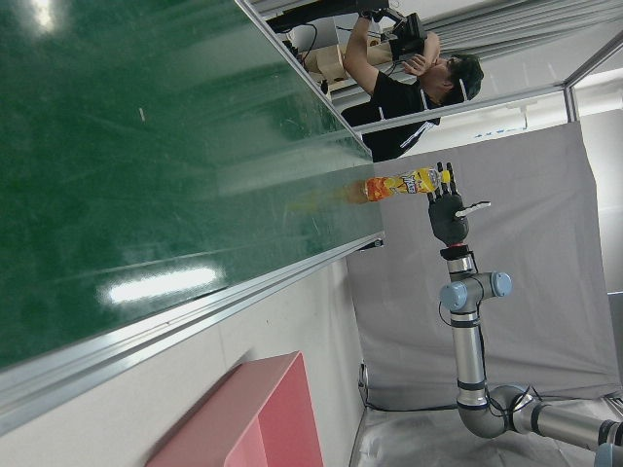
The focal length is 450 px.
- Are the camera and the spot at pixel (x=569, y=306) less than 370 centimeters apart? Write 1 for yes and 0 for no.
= 1
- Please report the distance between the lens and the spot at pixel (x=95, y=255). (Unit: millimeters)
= 178
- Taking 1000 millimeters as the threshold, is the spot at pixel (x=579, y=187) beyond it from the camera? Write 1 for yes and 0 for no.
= 1
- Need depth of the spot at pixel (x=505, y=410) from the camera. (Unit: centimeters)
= 127.6
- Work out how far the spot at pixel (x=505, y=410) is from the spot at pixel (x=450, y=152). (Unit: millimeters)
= 894
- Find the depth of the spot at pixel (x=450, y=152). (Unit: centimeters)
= 166.7
